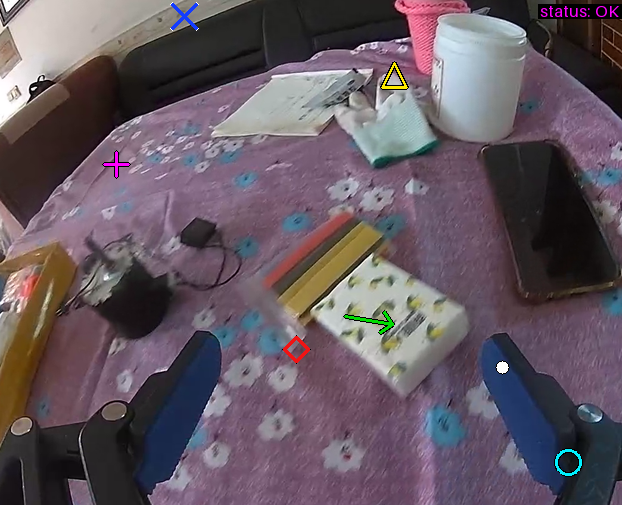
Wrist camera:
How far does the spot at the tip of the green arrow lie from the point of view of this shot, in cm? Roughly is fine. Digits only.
18

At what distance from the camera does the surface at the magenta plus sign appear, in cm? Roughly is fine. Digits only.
58

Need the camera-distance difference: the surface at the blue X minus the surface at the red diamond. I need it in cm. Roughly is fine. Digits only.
123

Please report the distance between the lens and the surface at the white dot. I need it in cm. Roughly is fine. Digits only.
9

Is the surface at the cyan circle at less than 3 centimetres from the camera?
no

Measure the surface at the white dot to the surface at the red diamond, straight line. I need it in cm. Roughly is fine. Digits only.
15

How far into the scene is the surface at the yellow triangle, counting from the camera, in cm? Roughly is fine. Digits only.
33

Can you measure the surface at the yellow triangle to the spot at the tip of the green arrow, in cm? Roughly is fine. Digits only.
26

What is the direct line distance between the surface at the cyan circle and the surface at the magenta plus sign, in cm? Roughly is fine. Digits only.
69

